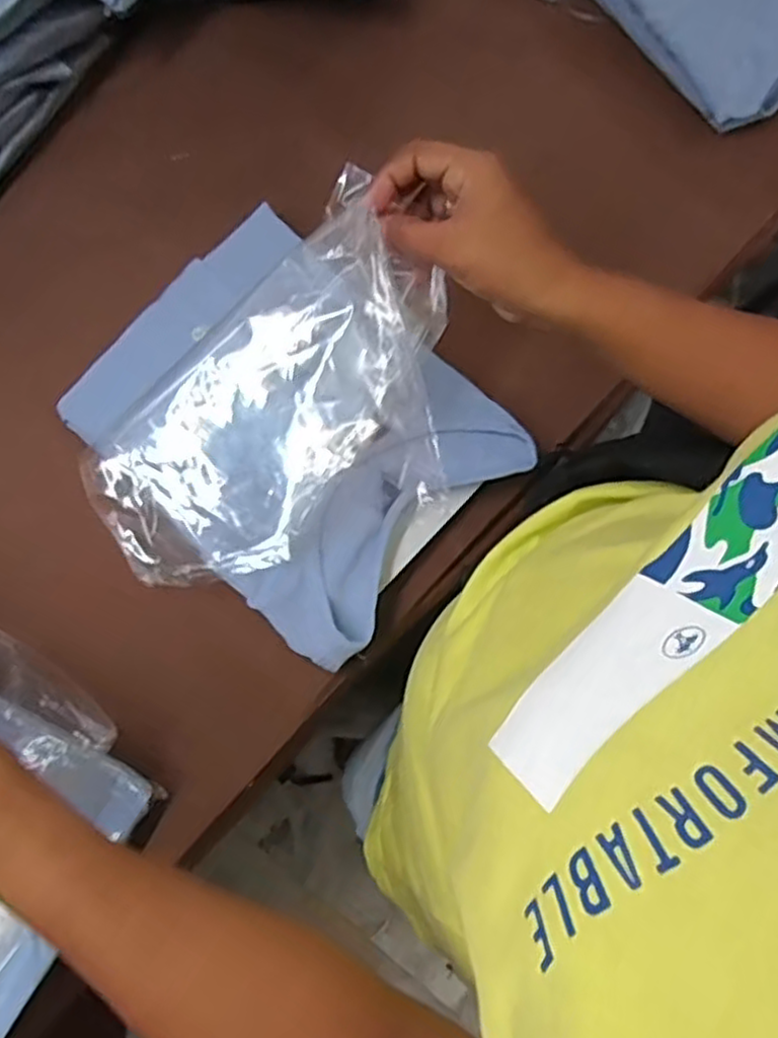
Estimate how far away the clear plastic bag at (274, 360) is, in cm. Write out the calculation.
Opposite edges: (436, 268), (150, 586)
Physical size ~ 26.7 cm
Size in pixels = sqrt((436 - 150)**2 + (586 - 268)**2) = 428 px
Focal length ~ 720 px
Depth = focal length * physical size / size in pixels = 720 * 26.7 / 428 = 44.9 cm
